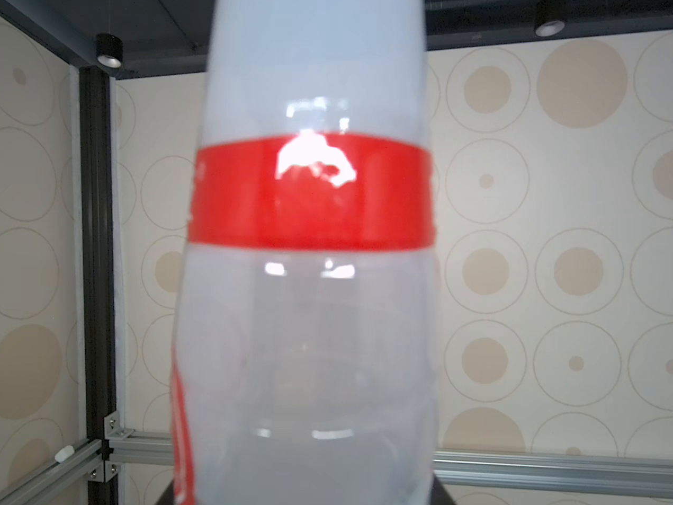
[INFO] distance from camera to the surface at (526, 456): 471 millimeters
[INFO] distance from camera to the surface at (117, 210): 523 millimeters
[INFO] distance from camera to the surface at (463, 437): 494 millimeters
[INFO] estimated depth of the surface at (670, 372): 479 millimeters
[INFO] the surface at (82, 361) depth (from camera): 488 millimeters
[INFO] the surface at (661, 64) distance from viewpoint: 485 millimeters
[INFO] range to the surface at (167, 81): 526 millimeters
